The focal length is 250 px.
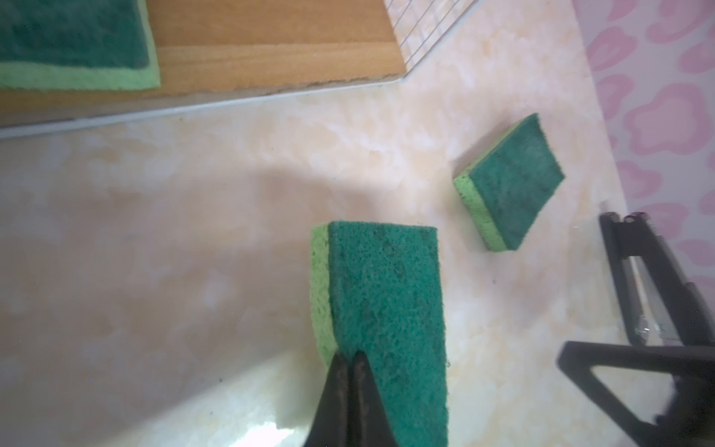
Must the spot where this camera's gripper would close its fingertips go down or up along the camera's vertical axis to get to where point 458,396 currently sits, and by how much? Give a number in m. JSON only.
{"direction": "down", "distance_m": 0.068}

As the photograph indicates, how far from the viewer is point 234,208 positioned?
0.13 metres

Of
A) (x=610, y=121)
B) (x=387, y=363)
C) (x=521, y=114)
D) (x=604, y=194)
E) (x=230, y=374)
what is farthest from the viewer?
(x=610, y=121)

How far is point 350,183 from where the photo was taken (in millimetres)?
165

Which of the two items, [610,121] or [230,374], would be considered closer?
[230,374]

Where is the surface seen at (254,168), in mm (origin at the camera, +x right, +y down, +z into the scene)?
(-52, -28, 140)

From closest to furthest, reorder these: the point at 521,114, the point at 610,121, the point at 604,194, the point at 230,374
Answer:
the point at 230,374 → the point at 521,114 → the point at 604,194 → the point at 610,121

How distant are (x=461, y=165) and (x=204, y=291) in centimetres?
20.7

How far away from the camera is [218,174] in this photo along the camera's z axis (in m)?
0.13

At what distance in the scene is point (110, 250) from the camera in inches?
4.29

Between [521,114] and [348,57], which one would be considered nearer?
[348,57]

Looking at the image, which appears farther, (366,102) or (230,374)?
(366,102)

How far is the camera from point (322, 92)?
0.538 ft

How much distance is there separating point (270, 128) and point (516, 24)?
321 millimetres

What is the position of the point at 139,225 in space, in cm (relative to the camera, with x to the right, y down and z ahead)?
(-9.5, 0.1, 11.5)

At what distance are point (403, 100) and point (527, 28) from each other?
0.769ft

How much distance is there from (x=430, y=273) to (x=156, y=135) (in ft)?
0.48

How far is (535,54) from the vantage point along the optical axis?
0.30 metres

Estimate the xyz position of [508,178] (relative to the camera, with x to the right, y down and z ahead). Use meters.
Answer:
(0.134, -0.035, 0.208)

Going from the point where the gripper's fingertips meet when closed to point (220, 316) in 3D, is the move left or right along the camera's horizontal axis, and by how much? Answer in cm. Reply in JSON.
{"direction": "left", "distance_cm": 6.2}

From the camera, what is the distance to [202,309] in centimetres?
12.1

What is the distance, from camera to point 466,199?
0.679 feet

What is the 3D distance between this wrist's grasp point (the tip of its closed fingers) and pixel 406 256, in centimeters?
5.0

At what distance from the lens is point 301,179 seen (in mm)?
151

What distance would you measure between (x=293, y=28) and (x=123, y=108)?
96 mm

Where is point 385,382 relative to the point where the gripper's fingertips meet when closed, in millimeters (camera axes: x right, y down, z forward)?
(16, 9, 7)

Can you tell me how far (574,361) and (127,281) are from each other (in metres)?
0.22
